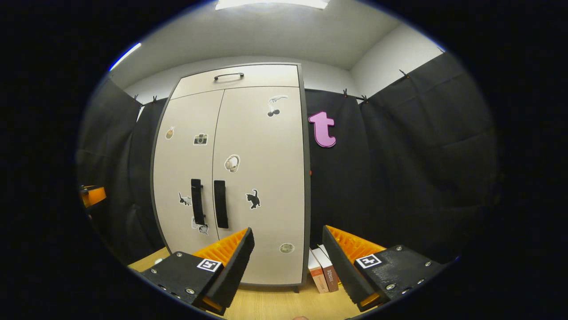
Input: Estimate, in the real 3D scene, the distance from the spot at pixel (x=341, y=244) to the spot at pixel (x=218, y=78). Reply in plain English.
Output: Measured in 3D, the distance from the spot at pixel (x=341, y=244) to the spot at pixel (x=218, y=78) is 62.9 centimeters.
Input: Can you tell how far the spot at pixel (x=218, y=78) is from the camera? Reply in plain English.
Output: From the viewpoint of this photo, the spot at pixel (x=218, y=78) is 41.2 centimeters away.
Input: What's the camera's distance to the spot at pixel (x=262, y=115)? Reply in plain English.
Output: In this image, the depth of the spot at pixel (x=262, y=115) is roughly 39.6 centimeters.
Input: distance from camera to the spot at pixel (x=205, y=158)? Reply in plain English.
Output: The camera sees the spot at pixel (x=205, y=158) at a depth of 36.8 centimeters.
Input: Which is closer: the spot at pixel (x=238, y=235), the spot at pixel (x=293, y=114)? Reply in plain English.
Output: Of the spot at pixel (x=238, y=235) and the spot at pixel (x=293, y=114), the lower depth value goes to the spot at pixel (x=238, y=235).
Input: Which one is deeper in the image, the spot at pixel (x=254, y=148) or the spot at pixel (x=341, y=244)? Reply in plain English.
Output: In this photo, of the spot at pixel (x=341, y=244) and the spot at pixel (x=254, y=148), the more distant one is the spot at pixel (x=254, y=148).
